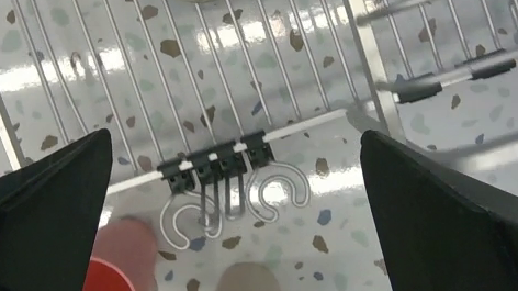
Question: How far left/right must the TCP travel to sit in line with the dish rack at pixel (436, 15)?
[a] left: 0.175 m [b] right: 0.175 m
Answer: [b] right: 0.175 m

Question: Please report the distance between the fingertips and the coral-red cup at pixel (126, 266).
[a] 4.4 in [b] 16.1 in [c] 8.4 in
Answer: [c] 8.4 in

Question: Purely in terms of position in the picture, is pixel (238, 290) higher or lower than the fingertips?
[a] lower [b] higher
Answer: [a] lower

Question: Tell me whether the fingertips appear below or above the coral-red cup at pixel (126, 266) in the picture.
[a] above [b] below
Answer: [a] above

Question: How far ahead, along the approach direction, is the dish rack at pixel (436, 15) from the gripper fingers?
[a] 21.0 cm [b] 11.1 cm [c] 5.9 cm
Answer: [a] 21.0 cm

